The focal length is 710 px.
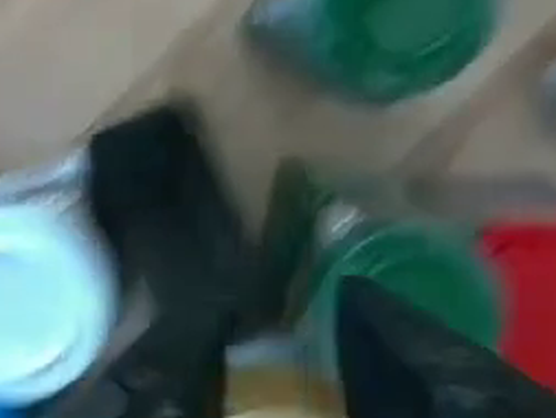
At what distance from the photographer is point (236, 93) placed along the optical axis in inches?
10.17

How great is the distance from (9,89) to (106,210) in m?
0.097

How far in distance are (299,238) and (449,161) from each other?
9.5 centimetres

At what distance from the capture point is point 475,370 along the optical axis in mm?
75

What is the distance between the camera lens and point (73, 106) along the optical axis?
0.252 metres

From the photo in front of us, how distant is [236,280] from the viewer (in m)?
0.188

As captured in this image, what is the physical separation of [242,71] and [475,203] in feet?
0.333

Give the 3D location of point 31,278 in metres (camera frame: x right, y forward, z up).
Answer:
(-0.055, 0.153, -0.015)

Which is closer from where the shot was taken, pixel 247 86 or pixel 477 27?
pixel 477 27

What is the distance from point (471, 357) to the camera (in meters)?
0.078

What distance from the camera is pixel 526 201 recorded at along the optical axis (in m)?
0.281

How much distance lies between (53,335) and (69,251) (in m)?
0.019

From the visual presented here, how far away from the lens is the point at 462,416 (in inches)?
2.61

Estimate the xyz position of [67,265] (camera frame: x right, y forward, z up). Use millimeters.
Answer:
(-47, 155, -12)

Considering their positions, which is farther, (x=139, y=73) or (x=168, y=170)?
(x=139, y=73)

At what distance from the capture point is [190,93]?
0.256 m

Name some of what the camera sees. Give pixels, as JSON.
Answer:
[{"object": "green-lidded jar", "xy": [398, 271]}]

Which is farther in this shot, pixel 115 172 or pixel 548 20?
pixel 548 20
